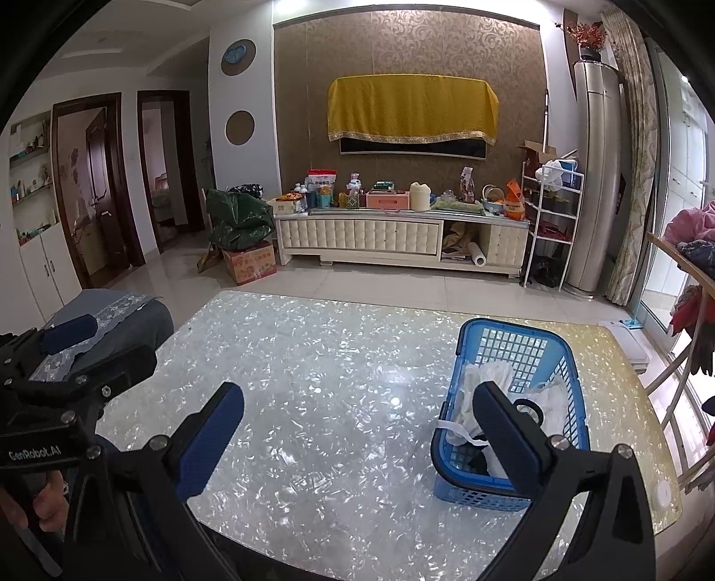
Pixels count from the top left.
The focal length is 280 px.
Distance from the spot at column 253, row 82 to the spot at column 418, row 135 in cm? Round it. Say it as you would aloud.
One hundred forty centimetres.
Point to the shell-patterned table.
column 335, row 358
